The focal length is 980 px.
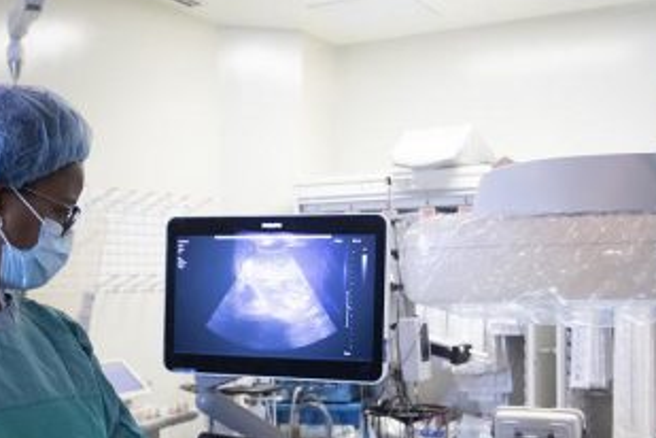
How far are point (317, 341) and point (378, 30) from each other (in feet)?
11.4

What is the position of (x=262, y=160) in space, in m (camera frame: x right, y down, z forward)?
(-0.35, -0.30, 5.14)

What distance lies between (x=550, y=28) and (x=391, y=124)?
979mm

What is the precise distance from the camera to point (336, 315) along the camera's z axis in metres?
2.17

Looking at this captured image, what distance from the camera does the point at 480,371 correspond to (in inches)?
177

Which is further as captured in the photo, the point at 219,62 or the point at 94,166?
the point at 219,62

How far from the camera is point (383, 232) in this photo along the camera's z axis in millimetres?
2161

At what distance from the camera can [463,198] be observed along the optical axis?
4.42 metres

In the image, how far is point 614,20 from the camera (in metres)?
5.06

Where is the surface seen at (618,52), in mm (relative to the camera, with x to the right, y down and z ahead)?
(1426, -807, 5041)

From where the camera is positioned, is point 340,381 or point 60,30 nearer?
point 340,381

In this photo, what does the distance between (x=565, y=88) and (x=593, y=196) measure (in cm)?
441

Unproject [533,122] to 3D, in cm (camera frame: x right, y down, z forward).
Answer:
(106, -49, 521)

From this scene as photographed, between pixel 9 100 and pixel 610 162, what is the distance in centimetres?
105

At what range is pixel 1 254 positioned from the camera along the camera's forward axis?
1565 mm

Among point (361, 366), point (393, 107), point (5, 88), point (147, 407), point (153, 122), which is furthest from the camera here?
point (393, 107)

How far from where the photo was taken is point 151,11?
15.4ft

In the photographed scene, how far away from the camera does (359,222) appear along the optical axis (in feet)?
7.16

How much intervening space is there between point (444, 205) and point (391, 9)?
107 centimetres

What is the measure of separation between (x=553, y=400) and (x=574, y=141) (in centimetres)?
134

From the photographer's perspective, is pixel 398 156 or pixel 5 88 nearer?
pixel 5 88

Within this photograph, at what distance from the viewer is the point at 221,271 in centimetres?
232

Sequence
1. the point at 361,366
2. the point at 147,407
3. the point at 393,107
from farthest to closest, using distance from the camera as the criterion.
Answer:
the point at 393,107 → the point at 147,407 → the point at 361,366
